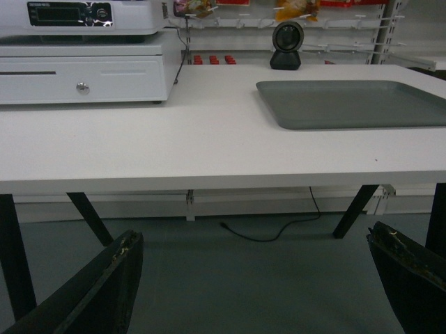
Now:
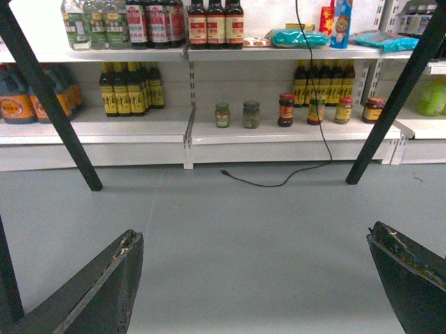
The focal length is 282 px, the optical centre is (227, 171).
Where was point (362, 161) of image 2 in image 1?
[347, 221]
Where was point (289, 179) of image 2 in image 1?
[282, 232]
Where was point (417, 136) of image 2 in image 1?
[397, 194]
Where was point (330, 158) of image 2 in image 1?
[318, 211]
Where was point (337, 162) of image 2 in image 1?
[326, 214]
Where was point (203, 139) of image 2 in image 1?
[203, 197]
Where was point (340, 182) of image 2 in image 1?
[328, 236]
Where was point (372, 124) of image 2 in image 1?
hidden
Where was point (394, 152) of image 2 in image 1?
[378, 204]
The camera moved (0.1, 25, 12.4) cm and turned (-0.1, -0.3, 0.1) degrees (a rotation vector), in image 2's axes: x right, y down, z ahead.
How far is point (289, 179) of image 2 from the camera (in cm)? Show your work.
In image 1: (282, 232)
Lens distortion: small
With the camera's turn undone = (282, 232) rotated by (0.1, 0.3, -0.1) degrees = (284, 231)
Shift in y = 231 − 179 = 52 px
Pixels from centre = 231 − 171 = 60 px
Depth = (focal length × move down − pixels from centre × move ahead) ÷ shift = (282 × 25 − 60 × 12.4) ÷ 52 = (7050 − 744) ÷ 52 = 6306 ÷ 52 = 121.3 cm
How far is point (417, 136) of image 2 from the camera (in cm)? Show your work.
In image 1: (397, 194)
Lens distortion: small
With the camera's turn undone = (397, 194) rotated by (0.1, 0.3, -0.1) degrees = (399, 193)
Shift in y = 193 − 136 = 57 px
Pixels from centre = 193 − 171 = 22 px
Depth = (focal length × move down − pixels from centre × move ahead) ÷ shift = (282 × 25 − 22 × 12.4) ÷ 57 = (7050 − 272.8) ÷ 57 = 6777.2 ÷ 57 = 118.9 cm
